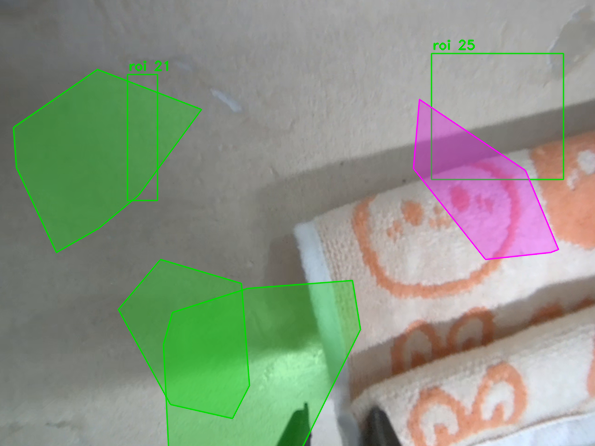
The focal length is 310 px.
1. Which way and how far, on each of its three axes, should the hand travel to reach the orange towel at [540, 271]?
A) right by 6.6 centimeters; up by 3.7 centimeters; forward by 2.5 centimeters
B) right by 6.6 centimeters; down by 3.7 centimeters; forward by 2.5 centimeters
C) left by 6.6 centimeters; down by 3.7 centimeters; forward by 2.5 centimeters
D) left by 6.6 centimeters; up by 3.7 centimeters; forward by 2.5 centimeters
A
